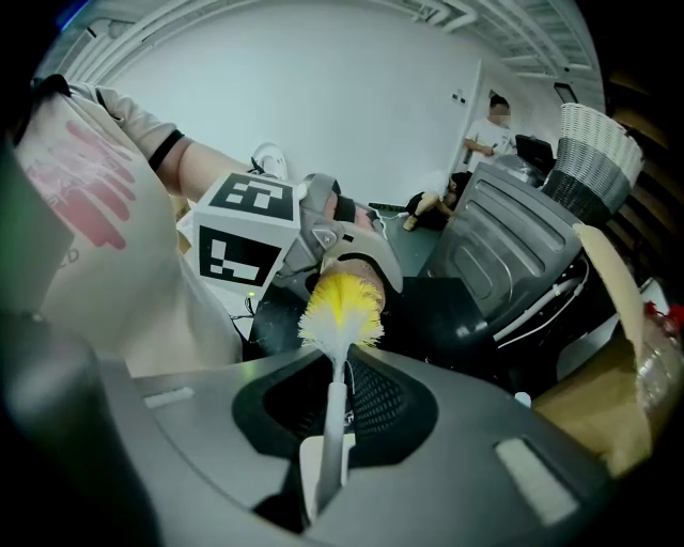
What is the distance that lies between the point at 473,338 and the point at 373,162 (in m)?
1.818

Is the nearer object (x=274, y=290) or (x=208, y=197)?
(x=208, y=197)

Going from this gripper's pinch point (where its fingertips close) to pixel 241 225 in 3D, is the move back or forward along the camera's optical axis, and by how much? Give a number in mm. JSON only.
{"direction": "back", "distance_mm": 25}

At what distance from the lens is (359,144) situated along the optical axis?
4.624 feet

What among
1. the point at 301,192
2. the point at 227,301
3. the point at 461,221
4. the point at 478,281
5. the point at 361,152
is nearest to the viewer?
the point at 301,192

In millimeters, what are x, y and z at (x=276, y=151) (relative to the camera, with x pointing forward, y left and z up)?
(1297, 639, 1130)

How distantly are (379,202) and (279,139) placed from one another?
134.5 centimetres

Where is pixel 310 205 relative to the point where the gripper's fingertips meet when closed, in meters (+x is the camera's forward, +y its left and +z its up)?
(0.017, 0.019, 0.103)

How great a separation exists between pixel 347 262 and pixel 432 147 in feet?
6.867

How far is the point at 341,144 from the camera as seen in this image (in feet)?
4.584

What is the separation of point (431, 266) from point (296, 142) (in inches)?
64.54

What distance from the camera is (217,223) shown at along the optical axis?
7.6 centimetres

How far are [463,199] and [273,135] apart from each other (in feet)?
5.604

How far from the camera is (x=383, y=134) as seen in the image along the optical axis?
1.332 meters

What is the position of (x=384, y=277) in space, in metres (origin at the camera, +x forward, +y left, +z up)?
(0.163, -0.043, -0.010)

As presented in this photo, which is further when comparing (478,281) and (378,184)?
(378,184)

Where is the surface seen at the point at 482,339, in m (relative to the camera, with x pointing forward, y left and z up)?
(0.276, -0.312, -0.159)

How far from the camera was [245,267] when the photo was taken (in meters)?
0.107

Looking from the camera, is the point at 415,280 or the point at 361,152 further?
the point at 361,152

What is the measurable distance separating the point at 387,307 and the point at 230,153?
2059 millimetres

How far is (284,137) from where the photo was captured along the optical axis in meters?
1.282

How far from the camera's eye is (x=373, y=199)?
1.893 metres

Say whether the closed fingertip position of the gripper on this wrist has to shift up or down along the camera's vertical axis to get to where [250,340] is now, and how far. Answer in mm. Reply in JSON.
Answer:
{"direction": "down", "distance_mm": 70}

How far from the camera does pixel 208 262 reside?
95mm

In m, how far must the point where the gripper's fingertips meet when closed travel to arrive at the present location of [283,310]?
0.208

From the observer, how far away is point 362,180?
1.698m

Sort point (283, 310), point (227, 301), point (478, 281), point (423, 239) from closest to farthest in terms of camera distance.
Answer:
1. point (283, 310)
2. point (478, 281)
3. point (227, 301)
4. point (423, 239)
